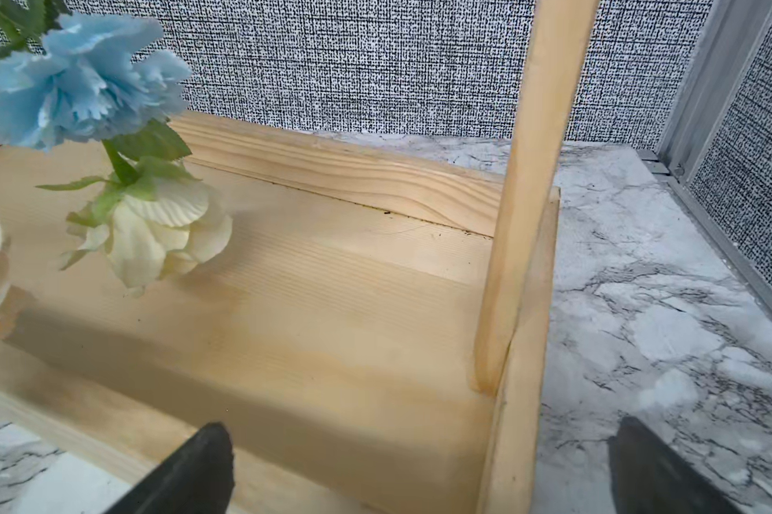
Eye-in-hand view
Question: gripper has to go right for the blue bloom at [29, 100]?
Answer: No

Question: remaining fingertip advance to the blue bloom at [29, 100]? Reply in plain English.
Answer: The gripper's remaining advance to be level with the blue bloom at [29, 100] is 83 millimetres.

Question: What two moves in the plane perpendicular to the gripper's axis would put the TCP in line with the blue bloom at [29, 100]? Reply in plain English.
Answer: To line the gripper up with the blue bloom at [29, 100] in its own frame, it should move 145 millimetres to the left and 64 millimetres up.

